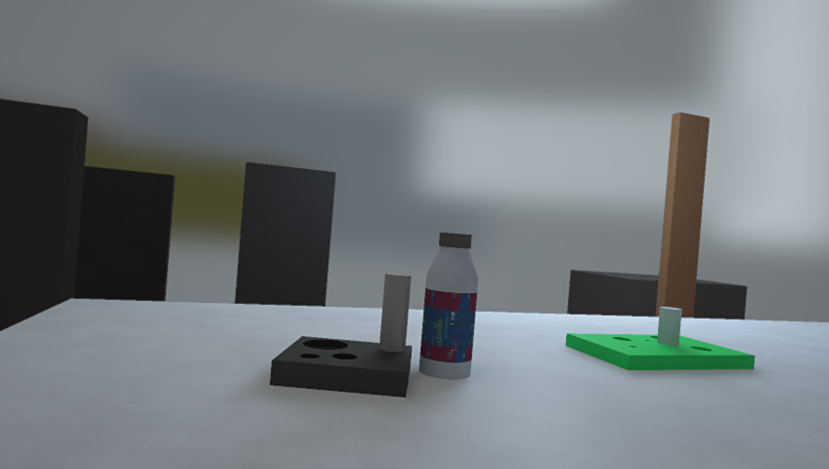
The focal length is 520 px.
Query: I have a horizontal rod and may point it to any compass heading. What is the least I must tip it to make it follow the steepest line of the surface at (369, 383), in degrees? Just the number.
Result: 90
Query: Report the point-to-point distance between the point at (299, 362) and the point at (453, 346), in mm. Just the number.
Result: 136
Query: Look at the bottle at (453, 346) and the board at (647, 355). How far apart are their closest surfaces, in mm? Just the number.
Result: 185
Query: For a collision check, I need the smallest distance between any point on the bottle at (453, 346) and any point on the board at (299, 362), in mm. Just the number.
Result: 8
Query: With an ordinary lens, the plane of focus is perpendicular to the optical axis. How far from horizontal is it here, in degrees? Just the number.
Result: 90
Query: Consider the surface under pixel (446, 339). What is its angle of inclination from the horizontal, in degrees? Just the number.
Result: 90
